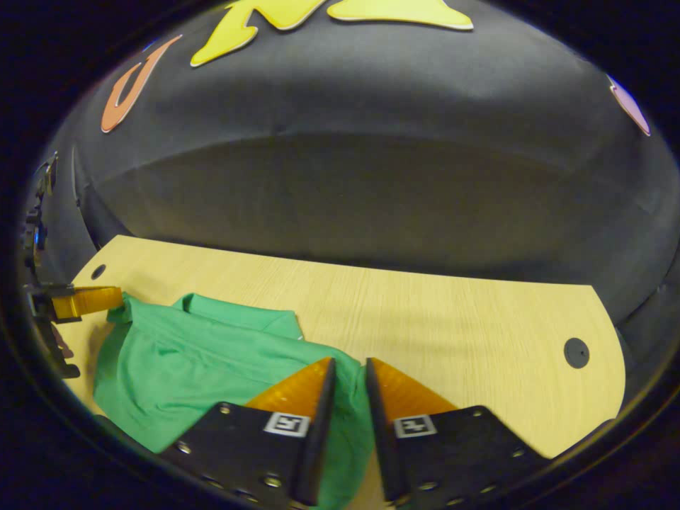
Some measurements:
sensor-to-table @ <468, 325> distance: 20.0 cm.
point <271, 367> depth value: 16.3 cm.
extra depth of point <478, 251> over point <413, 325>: 3.7 cm.
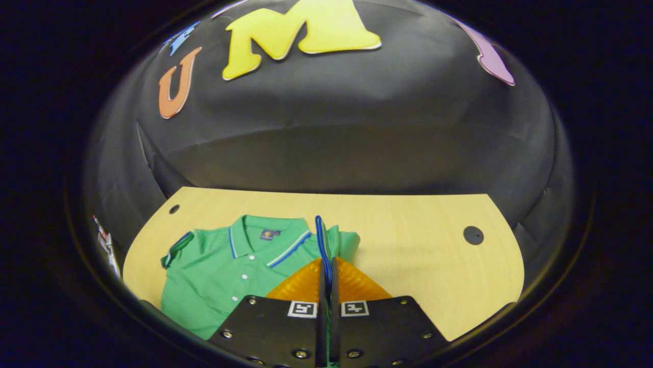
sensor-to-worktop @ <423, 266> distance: 19.9 cm.
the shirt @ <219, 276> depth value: 20.0 cm.
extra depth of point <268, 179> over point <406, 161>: 9.7 cm.
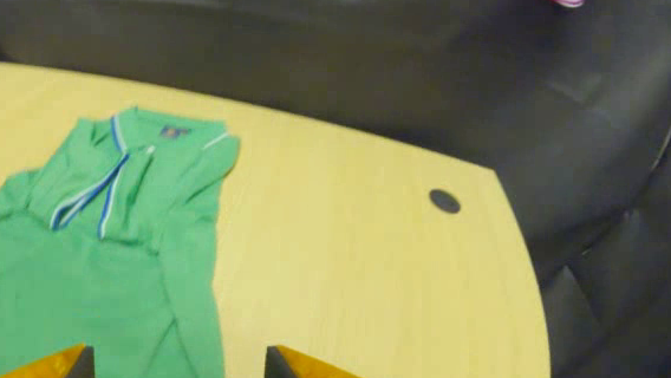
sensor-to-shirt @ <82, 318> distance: 23.7 cm.
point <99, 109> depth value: 50.0 cm.
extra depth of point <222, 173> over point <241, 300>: 12.7 cm.
